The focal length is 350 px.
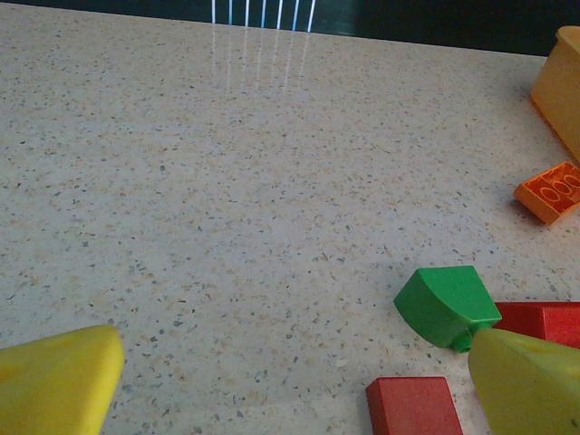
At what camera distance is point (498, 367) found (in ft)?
0.27

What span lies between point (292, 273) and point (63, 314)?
111 millimetres

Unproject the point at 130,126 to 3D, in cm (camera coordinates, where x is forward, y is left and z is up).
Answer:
(25.6, 11.7, 6.6)

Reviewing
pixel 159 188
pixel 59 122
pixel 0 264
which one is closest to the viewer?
pixel 0 264

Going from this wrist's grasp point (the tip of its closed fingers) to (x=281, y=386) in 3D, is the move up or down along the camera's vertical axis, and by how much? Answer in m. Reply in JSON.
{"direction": "down", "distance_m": 0.040}

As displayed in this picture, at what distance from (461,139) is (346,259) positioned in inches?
7.20

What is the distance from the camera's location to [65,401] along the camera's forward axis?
2.86 inches

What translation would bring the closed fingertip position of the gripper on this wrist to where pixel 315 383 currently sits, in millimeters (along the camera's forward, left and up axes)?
(64, -10, -40)

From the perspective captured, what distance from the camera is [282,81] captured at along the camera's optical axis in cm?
33.1

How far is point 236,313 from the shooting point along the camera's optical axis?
17.4cm

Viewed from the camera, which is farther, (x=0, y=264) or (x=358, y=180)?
(x=358, y=180)

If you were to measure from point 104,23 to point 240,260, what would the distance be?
321mm

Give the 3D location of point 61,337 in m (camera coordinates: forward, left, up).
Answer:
(0.083, 0.054, -0.029)

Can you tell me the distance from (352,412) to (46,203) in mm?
197

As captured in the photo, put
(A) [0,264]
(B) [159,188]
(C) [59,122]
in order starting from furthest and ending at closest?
(C) [59,122], (B) [159,188], (A) [0,264]

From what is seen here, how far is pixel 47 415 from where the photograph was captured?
6.8 centimetres

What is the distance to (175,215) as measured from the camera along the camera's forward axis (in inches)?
8.20

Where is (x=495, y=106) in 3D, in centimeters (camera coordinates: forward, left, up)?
(36.0, -21.1, 11.4)

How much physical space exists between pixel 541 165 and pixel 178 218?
0.983 feet

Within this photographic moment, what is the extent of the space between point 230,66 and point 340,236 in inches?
8.43

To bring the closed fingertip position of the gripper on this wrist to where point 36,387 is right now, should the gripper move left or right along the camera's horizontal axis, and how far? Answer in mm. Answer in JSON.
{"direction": "left", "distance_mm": 48}

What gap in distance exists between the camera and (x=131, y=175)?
0.23 m

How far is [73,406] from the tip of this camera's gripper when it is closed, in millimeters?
52

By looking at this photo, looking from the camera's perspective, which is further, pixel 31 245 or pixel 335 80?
pixel 335 80

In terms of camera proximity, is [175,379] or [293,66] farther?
[293,66]

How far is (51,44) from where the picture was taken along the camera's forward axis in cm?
31.5

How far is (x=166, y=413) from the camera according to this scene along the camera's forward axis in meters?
0.14
